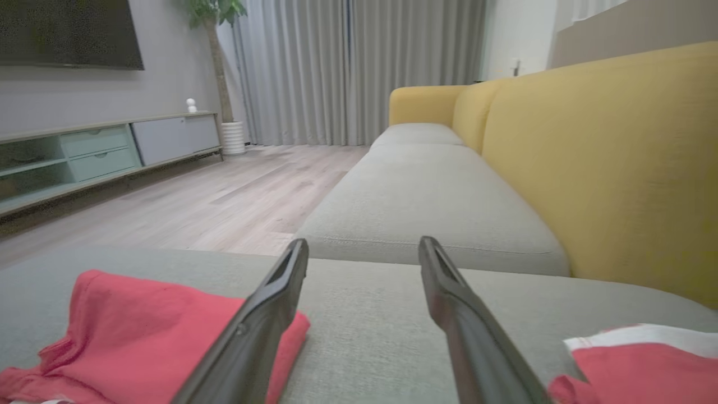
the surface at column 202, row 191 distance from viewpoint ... 198.8cm
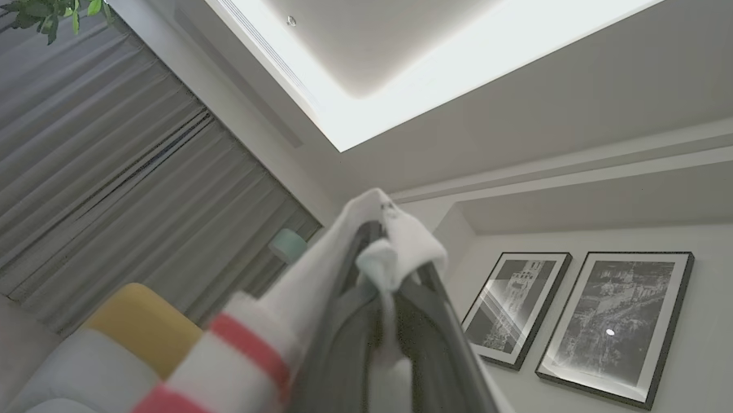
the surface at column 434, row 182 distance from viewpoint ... 282.8cm
